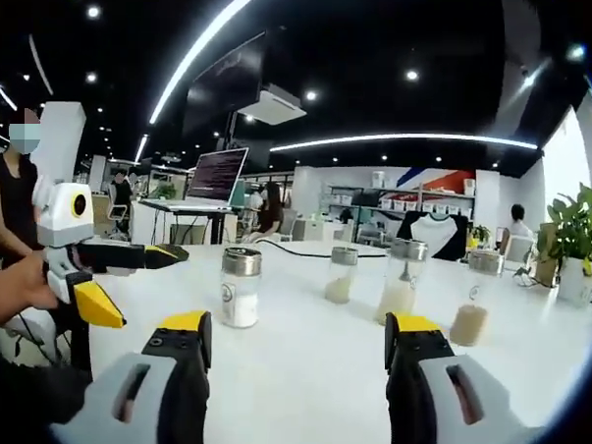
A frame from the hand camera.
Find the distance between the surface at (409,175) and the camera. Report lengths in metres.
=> 4.71 m
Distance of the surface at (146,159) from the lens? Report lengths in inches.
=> 131 in
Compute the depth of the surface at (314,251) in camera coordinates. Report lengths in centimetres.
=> 76 cm
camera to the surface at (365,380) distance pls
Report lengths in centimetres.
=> 14 cm
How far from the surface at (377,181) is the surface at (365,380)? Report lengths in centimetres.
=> 549 cm
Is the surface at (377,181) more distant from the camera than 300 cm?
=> yes
